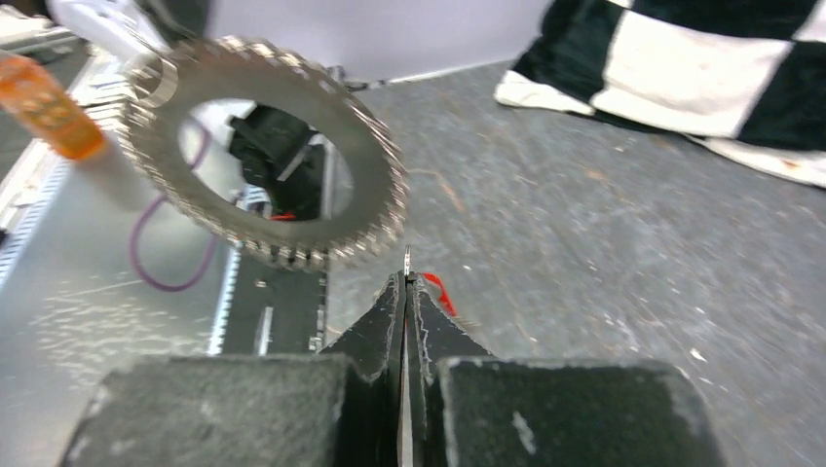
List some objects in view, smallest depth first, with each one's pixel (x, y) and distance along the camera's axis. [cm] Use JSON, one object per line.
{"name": "black and white checkered cloth", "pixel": [744, 80], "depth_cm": 43.5}
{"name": "orange plastic bottle", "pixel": [28, 91], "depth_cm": 61.5}

